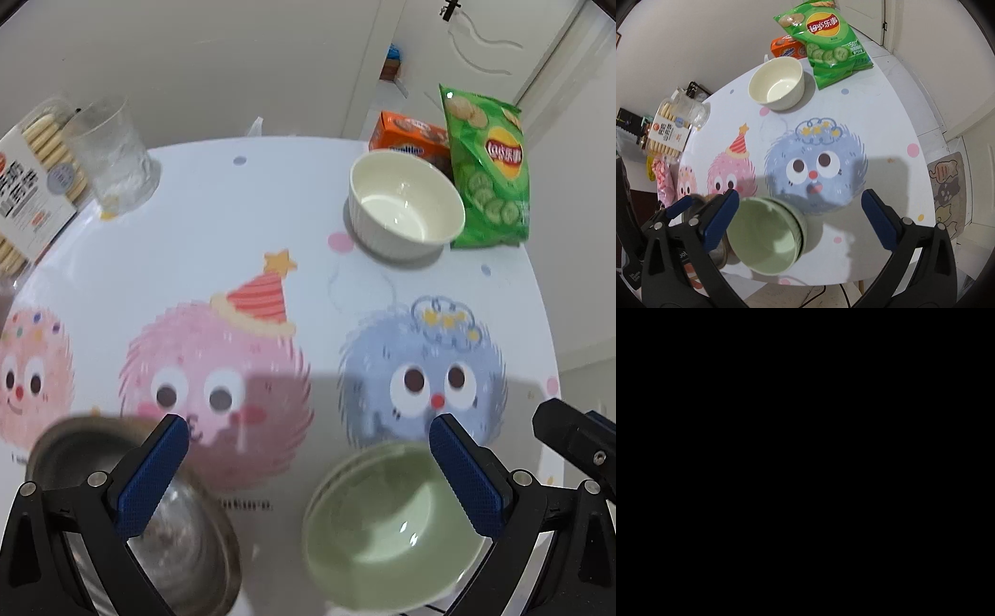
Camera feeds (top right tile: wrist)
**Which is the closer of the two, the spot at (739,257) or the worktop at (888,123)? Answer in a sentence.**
Between the worktop at (888,123) and the spot at (739,257), the nearer to the camera turns out to be the spot at (739,257).

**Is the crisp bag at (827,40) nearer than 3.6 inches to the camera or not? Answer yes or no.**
no

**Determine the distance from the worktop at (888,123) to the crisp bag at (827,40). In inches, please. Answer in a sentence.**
The worktop at (888,123) and the crisp bag at (827,40) sit about 7.2 inches from each other.

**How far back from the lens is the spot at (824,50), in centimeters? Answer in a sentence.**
The depth of the spot at (824,50) is 21.5 centimeters.

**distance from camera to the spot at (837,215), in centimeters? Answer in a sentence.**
The z-distance from the camera to the spot at (837,215) is 21.2 centimeters.

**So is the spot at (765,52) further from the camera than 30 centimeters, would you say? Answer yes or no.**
yes

